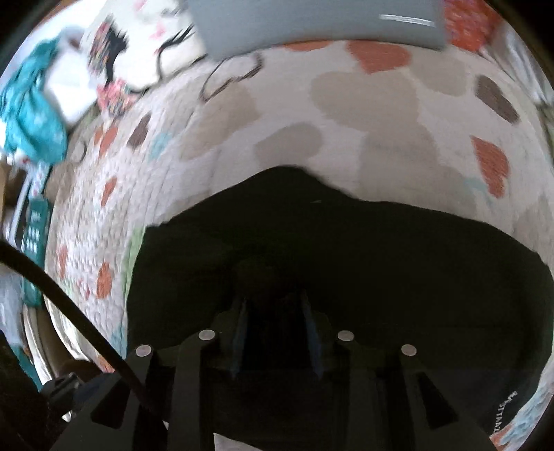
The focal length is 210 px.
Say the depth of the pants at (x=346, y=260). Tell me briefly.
About 11.5 centimetres from the camera.

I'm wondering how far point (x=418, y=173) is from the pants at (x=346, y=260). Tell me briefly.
The distance is about 9.9 centimetres.

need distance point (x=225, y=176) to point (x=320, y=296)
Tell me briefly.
Roughly 13.6 centimetres.

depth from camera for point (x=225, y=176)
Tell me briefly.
About 18.7 centimetres.

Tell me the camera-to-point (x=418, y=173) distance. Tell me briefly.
The depth is 13.5 centimetres.

